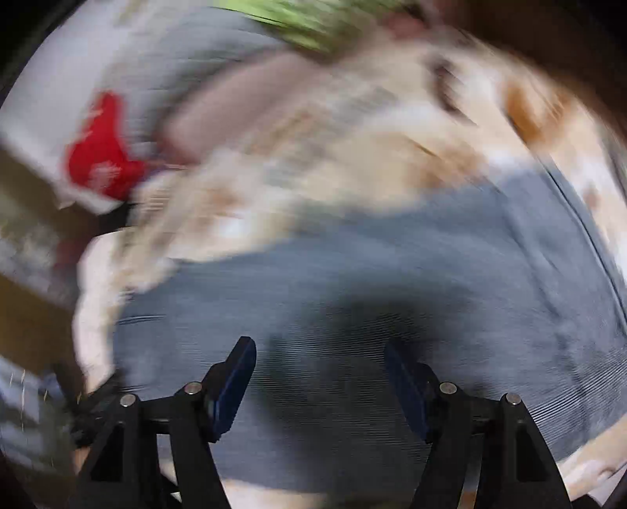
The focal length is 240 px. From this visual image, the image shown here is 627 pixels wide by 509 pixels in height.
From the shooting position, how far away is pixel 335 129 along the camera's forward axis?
256mm

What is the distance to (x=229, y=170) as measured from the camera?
0.372m

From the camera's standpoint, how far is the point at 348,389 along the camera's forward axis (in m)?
0.128

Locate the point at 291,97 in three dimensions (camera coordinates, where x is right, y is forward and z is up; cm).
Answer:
(-5.3, 41.7, 38.4)

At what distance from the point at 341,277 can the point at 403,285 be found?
4.2 centimetres

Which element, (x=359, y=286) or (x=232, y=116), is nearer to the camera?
(x=359, y=286)

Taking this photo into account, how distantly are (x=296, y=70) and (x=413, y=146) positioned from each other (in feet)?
1.511

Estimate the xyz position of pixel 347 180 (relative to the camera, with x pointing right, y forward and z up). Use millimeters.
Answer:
(28, 204, 84)

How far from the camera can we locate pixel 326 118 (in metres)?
0.286

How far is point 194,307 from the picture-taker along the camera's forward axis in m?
0.225

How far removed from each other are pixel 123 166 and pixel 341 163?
0.780 meters

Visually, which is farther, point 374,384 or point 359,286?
point 359,286

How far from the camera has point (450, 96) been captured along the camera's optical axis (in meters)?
0.192

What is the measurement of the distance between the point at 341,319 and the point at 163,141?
76.1 cm

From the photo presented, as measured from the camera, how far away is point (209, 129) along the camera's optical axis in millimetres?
519

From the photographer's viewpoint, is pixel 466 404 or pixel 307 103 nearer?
pixel 466 404

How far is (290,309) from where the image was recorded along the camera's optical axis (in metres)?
0.170

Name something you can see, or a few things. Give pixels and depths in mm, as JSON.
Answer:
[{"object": "pants", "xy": [353, 274], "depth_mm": 158}]
